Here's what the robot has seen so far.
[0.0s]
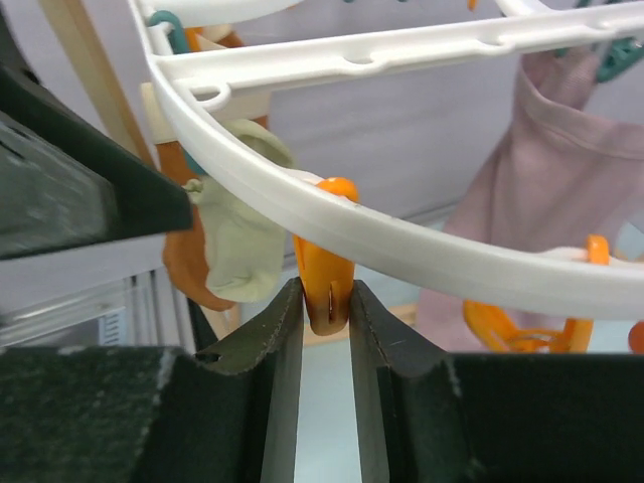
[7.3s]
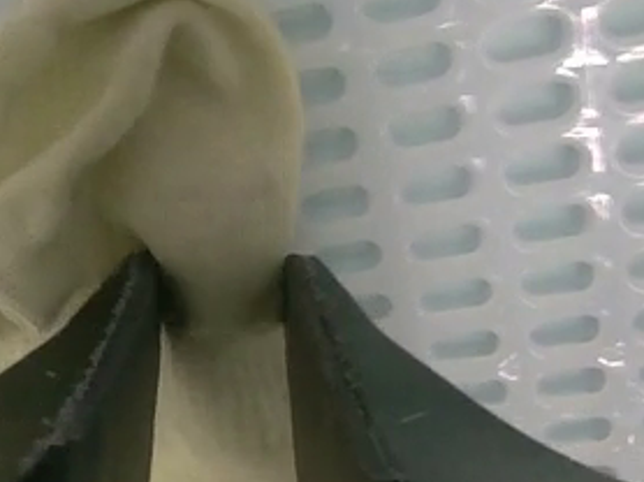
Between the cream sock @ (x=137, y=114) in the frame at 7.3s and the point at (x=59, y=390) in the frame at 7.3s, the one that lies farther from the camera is the cream sock @ (x=137, y=114) in the frame at 7.3s.
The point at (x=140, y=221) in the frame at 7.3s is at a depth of 14.1 cm.
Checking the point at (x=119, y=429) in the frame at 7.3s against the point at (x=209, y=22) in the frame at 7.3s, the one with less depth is the point at (x=119, y=429) in the frame at 7.3s.
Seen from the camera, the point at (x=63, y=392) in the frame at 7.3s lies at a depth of 8.8 cm.
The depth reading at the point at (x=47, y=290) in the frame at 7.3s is 14.3 cm.
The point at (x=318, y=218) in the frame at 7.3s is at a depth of 15.6 cm.
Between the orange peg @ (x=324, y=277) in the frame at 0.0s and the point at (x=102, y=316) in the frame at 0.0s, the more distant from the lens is the point at (x=102, y=316) in the frame at 0.0s.
